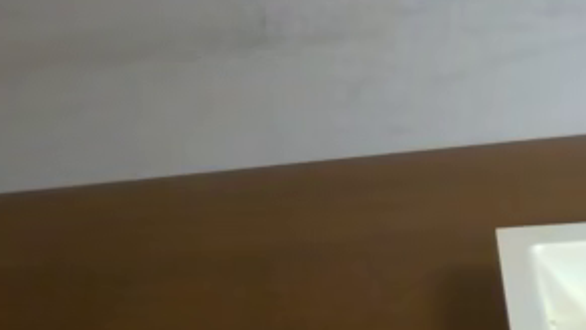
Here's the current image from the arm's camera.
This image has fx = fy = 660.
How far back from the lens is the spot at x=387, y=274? 0.426 meters
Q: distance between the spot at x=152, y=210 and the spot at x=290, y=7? 0.211 meters
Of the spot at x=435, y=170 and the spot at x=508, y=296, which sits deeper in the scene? The spot at x=435, y=170
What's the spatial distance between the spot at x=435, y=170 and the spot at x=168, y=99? 0.249 meters
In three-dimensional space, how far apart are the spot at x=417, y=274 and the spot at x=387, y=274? 0.020 meters
